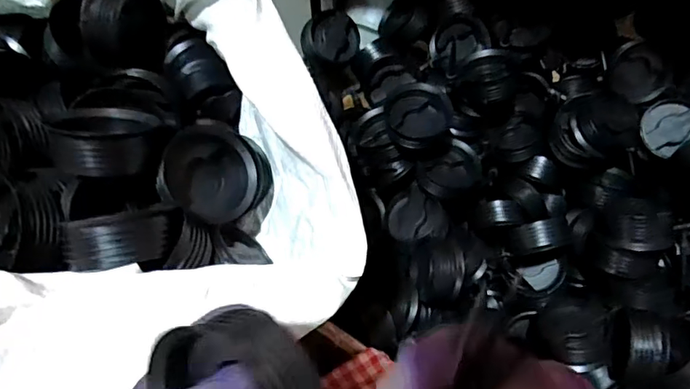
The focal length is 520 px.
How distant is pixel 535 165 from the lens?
626mm

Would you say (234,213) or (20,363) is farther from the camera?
(234,213)

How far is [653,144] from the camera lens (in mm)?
563

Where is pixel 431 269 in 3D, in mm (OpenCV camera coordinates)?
(93, 80, 542)

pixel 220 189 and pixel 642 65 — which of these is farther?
pixel 642 65

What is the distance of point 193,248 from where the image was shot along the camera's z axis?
1.190 feet

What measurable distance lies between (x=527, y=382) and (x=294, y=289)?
0.17 m

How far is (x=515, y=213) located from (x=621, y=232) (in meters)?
0.12

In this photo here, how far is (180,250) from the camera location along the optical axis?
13.84 inches

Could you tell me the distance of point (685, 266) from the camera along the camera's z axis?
0.54 meters

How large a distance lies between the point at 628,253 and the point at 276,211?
14.27 inches

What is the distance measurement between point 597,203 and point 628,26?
1.061 feet

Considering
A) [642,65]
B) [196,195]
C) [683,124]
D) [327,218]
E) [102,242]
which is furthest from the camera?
[642,65]

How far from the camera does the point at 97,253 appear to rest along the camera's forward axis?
0.34m

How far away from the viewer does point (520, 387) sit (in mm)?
222

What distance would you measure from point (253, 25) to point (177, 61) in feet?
0.51

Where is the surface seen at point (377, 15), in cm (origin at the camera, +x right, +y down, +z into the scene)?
(4.8, -25.1, 74.9)

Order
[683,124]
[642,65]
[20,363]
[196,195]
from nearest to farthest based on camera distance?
[20,363], [196,195], [683,124], [642,65]

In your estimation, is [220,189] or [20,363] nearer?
[20,363]

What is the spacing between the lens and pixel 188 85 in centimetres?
48.6

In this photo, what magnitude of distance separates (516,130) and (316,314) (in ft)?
1.41

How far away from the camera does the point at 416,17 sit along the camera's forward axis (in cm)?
70.3

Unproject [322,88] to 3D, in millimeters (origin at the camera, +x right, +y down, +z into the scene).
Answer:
(-28, -133, 671)
